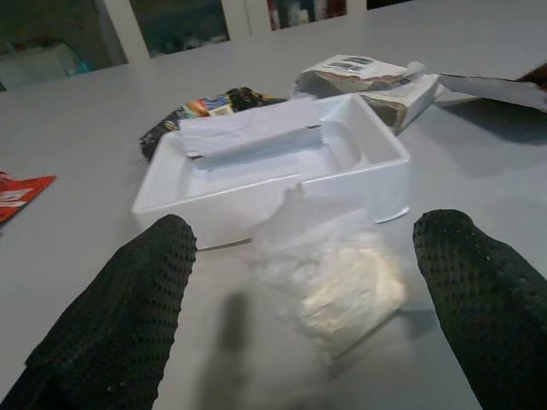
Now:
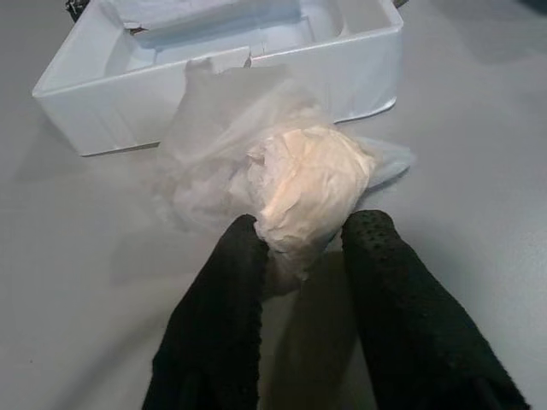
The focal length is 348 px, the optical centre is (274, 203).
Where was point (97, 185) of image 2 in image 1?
hidden
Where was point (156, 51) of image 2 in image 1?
[208, 171]
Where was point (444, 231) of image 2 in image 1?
hidden
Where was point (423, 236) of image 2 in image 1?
hidden
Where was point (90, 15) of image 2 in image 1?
[163, 148]
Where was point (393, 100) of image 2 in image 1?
[407, 208]
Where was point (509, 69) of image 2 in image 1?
[488, 181]
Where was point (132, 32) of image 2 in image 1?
[192, 158]
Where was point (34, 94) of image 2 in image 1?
[133, 211]
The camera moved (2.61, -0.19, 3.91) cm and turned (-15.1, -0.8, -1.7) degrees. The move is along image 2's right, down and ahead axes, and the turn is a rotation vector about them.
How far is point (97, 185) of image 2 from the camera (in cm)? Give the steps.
In image 1: hidden, so can't triangulate
Depth: about 14.7 cm
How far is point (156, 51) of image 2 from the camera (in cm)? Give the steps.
In image 1: (208, 171)
Lens distortion: small
Without the rotation = (208, 171) rotated by (15.1, 0.8, 1.7) degrees = (212, 72)
Shift in x = 212 - 156 = 56 px
Pixels from centre = 212 - 274 = -62 px
Depth = (focal length * move right - pixels from centre * move ahead) / shift = (348 * 2.61 - (-62) * 3.91) / 56 = (908.28 - (-242.42)) / 56 = 1150.7 / 56 = 20.5 cm
